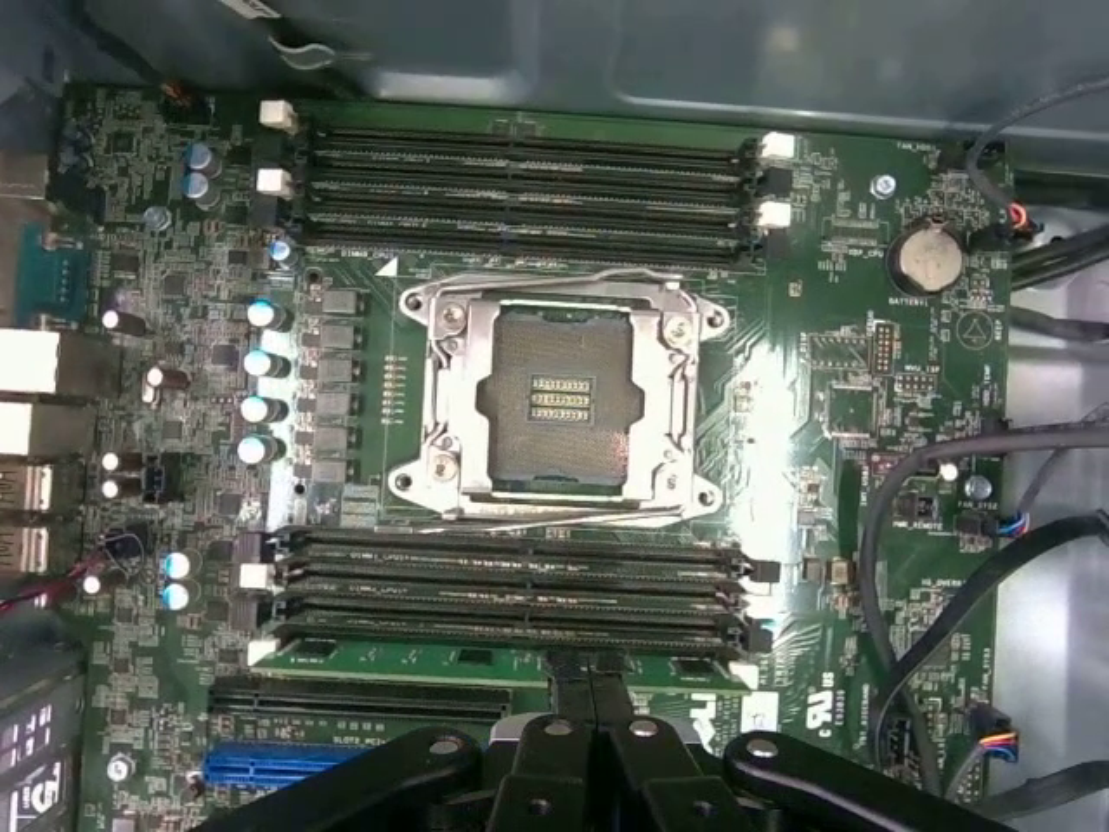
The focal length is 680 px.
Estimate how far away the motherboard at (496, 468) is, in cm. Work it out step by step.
Real size: about 24.9 cm
Opposite edges: (88, 459), (880, 478)
Size in pixels = sqrt((880 - 88)^2 + (478 - 459)^2) = 792 px
Distance from the camera = focal length * real size / size in pixels = 680 * 24.9 / 792 = 21.4 cm
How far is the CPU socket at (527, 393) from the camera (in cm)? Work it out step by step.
Real size: about 8.3 cm
Opposite edges: (424, 390), (695, 399)
Size in pixels = sqrt((695 - 424)^2 + (399 - 390)^2) = 271 px
Distance from the camera = focal length * real size / size in pixels = 680 * 8.3 / 271 = 20.8 cm
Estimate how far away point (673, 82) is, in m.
0.200
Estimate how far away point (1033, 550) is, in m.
0.204
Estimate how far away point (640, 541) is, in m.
0.213
